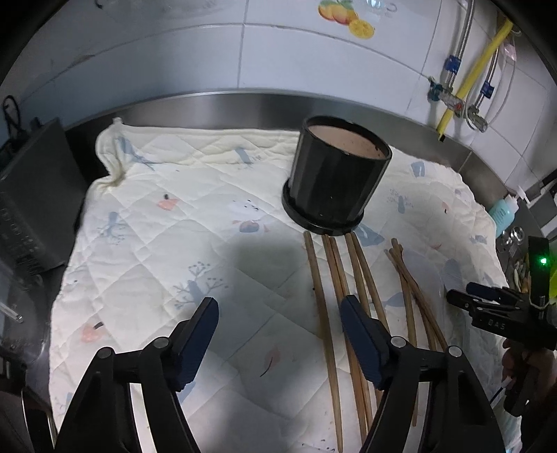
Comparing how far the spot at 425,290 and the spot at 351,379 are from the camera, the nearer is the spot at 351,379.
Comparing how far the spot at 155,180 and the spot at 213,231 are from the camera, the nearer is the spot at 213,231.
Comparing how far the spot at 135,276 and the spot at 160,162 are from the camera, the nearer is the spot at 135,276.
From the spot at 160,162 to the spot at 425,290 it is 420 millimeters.
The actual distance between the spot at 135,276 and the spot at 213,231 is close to 102 millimeters.
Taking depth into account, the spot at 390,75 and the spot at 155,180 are 435 millimeters apart.
